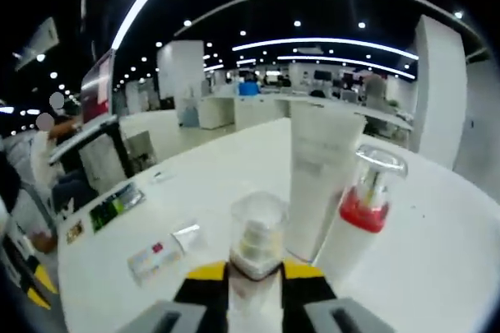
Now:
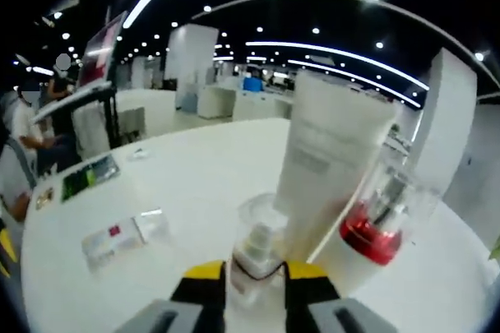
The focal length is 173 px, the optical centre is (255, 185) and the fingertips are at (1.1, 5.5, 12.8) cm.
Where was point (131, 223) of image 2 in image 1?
[172, 239]
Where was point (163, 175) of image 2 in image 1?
[187, 193]
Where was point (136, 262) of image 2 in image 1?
[178, 272]
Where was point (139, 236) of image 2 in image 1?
[180, 249]
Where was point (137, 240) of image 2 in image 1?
[179, 253]
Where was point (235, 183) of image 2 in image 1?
[253, 189]
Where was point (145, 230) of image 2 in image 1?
[185, 243]
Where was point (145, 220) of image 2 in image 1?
[185, 235]
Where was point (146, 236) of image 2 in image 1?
[186, 248]
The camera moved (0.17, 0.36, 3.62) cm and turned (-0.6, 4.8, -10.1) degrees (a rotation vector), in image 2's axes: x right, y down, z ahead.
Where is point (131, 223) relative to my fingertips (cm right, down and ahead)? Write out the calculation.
Match in image 1: (172, 239)
Lens distortion: too large to triangulate
Estimated depth ~ 15.9 cm
Right of the camera ~ -14.4 cm
Down from the camera ~ 4.4 cm
Offset = (right, down, depth) - fingertips = (-14.4, 4.4, 15.9) - (1.1, 5.5, 12.8) = (-15.5, -1.1, 3.1) cm
Is that point where the fingertips would close? no
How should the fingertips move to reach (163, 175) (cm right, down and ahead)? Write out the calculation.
Match in image 1: (187, 193)
Lens distortion: small
Without the rotation = (187, 193) rotated by (0.6, -4.8, 10.1) degrees = (170, 178)
Disparity in x = 170 - 163 = 7 px, too small to triangulate
Estimated depth ~ 29.4 cm
Right of the camera ~ -17.6 cm
Down from the camera ~ -1.9 cm
Offset = (right, down, depth) - fingertips = (-17.6, -1.9, 29.4) - (1.1, 5.5, 12.8) = (-18.7, -7.4, 16.6) cm
Is that point where the fingertips would close? no
